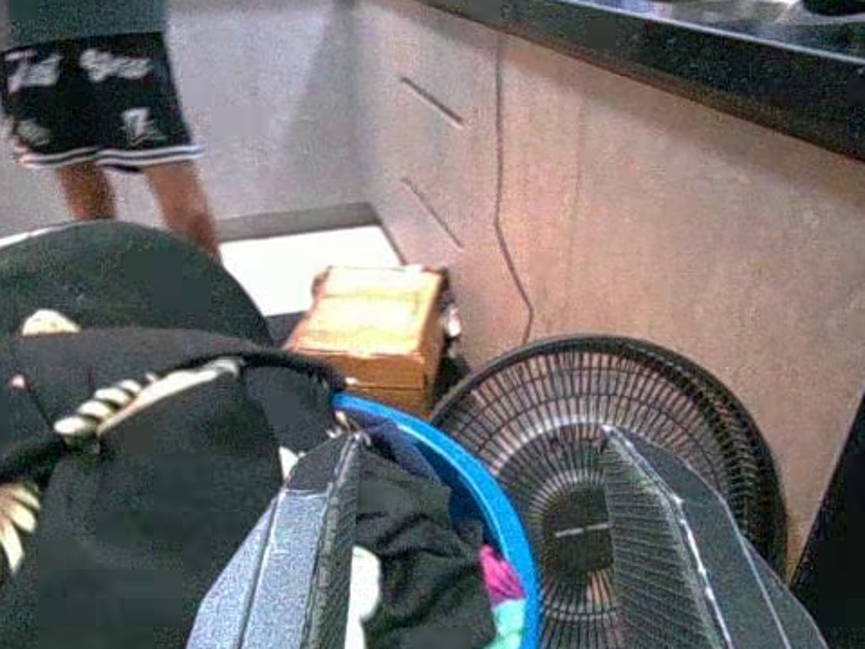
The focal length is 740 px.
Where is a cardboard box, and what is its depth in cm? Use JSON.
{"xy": [371, 322], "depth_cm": 129.2}
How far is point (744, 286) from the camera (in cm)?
62.1
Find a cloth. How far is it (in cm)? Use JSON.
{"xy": [53, 122], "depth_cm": 112.8}
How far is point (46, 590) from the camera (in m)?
0.230
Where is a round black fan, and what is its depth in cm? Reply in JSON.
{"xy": [531, 413], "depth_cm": 61.8}
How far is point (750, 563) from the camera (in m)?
0.079
